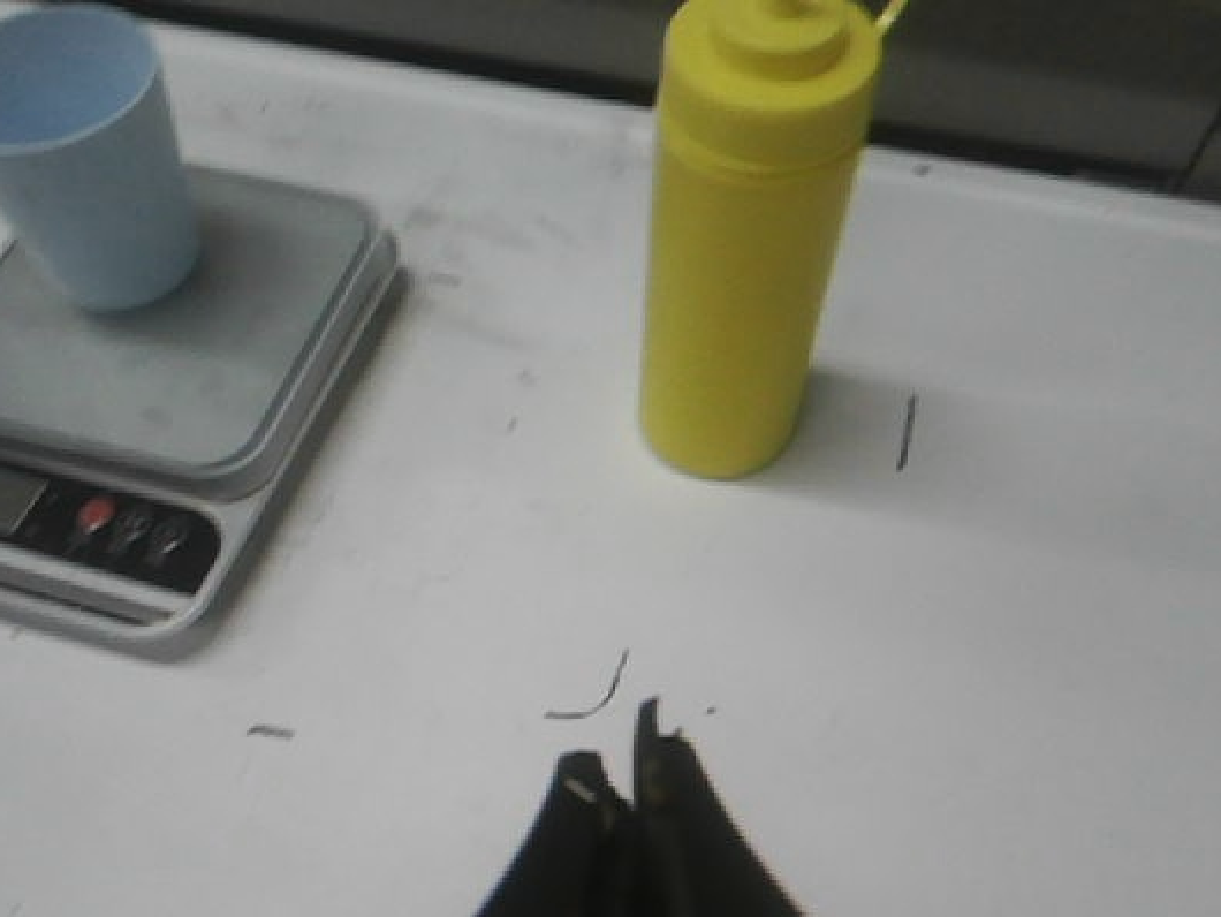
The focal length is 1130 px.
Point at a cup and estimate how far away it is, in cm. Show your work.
Position in the image: (74, 150)
Opposite edges: (1, 214), (167, 93)
Size in pixels = √((167 − 1)² + (214 − 93)²) = 205 px
Physical size ≈ 6.9 cm
Depth = focal length × physical size ÷ size in pixels = 1130 × 6.9 ÷ 205 = 38.0 cm
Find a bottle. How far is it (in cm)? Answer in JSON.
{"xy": [752, 231], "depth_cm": 33.2}
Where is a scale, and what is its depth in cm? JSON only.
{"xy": [134, 415], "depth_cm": 40.8}
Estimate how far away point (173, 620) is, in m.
0.379
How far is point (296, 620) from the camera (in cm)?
40.3
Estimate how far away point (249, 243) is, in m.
0.454
